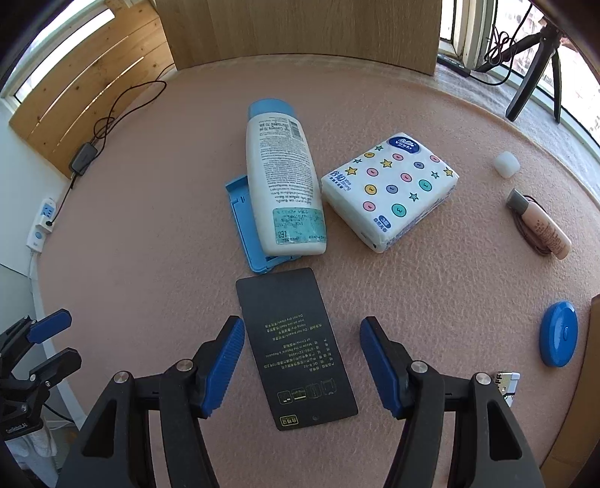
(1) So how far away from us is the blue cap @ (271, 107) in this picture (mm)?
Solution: About 157 millimetres from the camera.
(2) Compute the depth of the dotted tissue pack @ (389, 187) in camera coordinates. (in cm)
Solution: Approximately 11.6 centimetres.
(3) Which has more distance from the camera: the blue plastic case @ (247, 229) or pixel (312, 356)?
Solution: It would be the blue plastic case @ (247, 229).
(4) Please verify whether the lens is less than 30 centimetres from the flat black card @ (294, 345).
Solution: yep
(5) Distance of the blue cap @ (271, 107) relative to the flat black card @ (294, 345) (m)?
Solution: approx 0.177 metres
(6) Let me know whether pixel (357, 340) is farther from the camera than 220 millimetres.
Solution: nope
